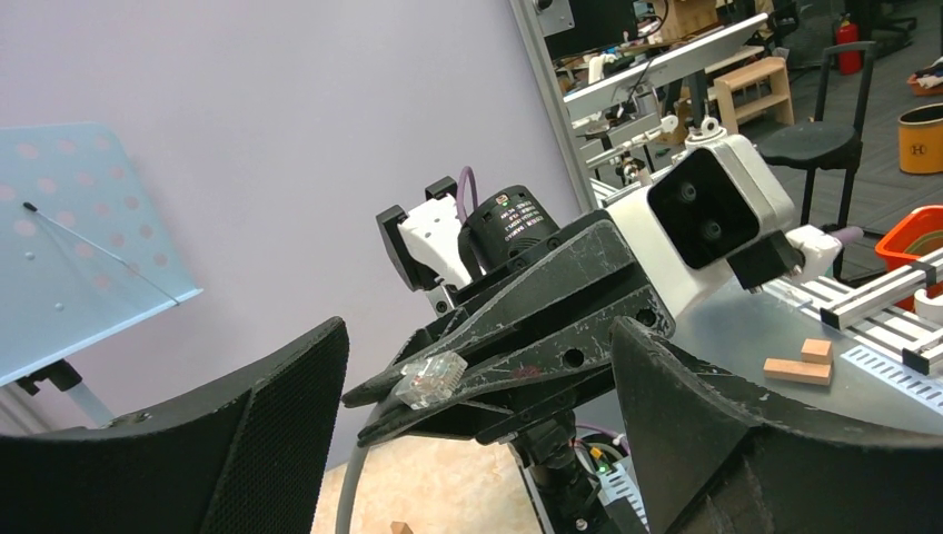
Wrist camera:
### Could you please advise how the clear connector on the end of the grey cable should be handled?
Please grip the connector gently by its plastic body, and avoid squeezing it hard or tugging on the cable.

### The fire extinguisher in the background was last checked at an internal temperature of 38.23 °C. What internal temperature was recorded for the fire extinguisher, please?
The recorded internal temperature of the fire extinguisher was 38.23 °C.

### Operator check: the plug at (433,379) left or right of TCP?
left

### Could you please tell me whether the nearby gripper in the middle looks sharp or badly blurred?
Fairly sharp

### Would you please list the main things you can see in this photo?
There are black gripper fingers, a white camera unit on a robot arm, a clear cable connector, a dotted light-blue panel, wooden blocks, a black chair and a fire extinguisher.

